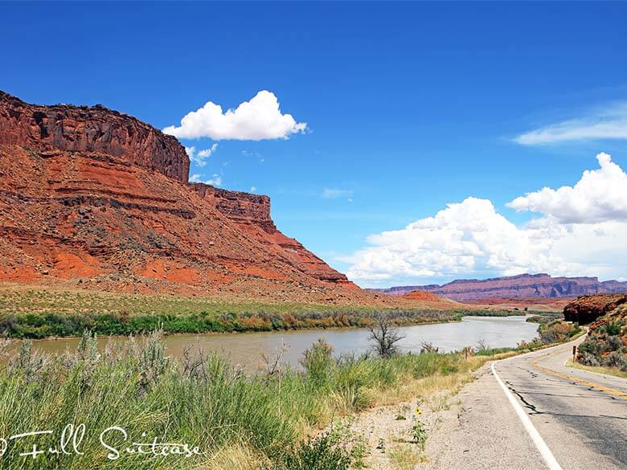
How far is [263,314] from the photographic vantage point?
51.8 m

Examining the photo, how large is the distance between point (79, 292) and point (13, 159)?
113 ft

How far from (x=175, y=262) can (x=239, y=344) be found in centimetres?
4142

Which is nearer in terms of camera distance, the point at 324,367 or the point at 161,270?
the point at 324,367

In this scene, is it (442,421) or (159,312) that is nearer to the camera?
(442,421)

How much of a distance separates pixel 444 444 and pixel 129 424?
4.42 m

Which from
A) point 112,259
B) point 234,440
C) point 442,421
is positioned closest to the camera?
point 234,440

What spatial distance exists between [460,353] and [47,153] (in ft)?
243

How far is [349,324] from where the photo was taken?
202ft

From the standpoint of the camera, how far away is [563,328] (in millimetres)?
57305

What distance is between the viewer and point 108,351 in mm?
7414

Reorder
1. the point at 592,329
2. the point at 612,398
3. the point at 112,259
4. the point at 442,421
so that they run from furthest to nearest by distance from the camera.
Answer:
the point at 112,259
the point at 592,329
the point at 612,398
the point at 442,421

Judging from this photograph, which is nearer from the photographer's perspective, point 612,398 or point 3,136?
point 612,398

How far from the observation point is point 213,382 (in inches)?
268

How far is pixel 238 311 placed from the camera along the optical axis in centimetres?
5536

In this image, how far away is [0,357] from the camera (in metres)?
8.27

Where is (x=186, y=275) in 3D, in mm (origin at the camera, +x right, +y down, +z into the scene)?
(-17860, 5687, 71486)

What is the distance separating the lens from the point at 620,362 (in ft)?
73.2

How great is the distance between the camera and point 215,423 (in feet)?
19.8

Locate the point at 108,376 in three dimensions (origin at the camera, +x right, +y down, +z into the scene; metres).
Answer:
(-2.16, 1.49, 5.34)

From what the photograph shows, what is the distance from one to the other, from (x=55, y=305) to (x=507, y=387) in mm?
39777

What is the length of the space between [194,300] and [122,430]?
57720 mm

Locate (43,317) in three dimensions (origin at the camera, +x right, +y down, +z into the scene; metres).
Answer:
(-18.50, 5.67, 34.93)
